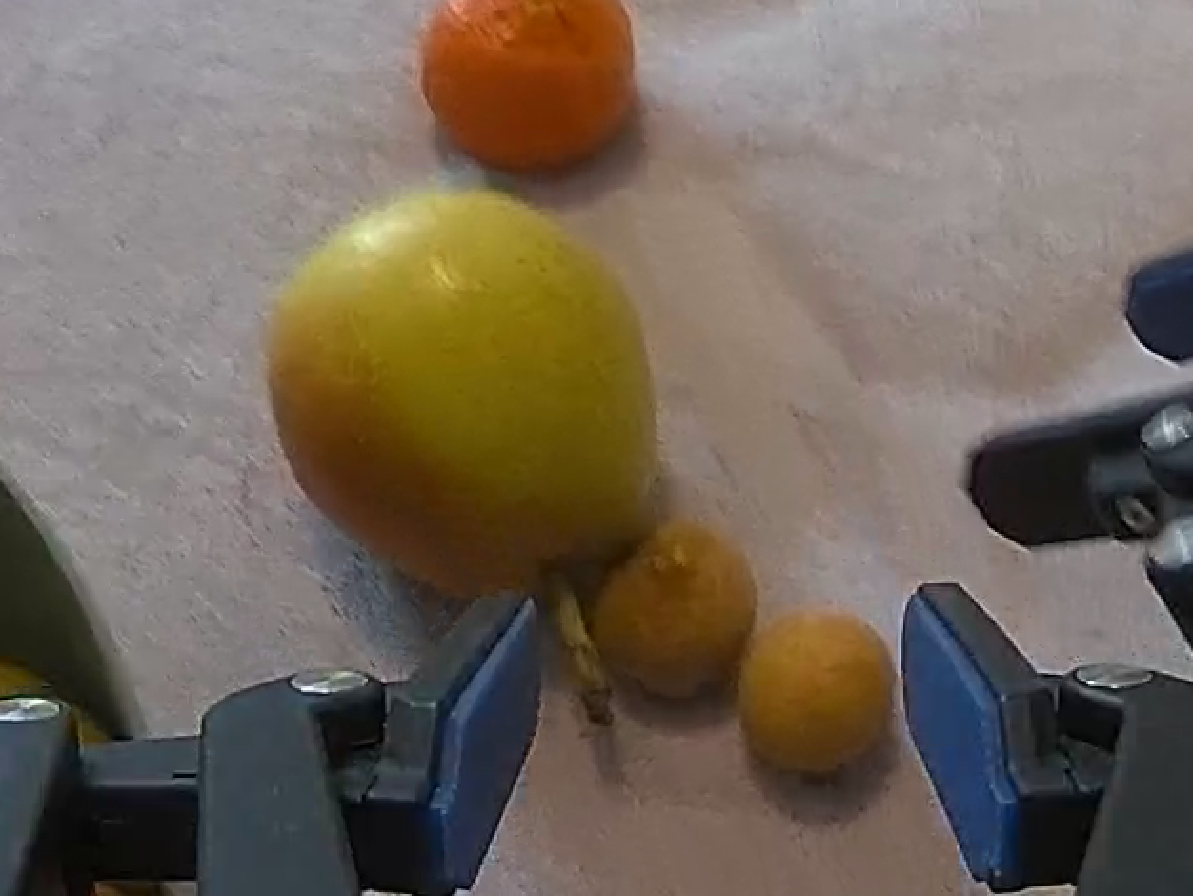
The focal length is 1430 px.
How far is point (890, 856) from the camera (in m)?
0.215
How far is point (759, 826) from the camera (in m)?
0.218
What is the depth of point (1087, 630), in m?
0.240
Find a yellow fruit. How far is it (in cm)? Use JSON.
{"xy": [812, 691], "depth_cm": 21.1}
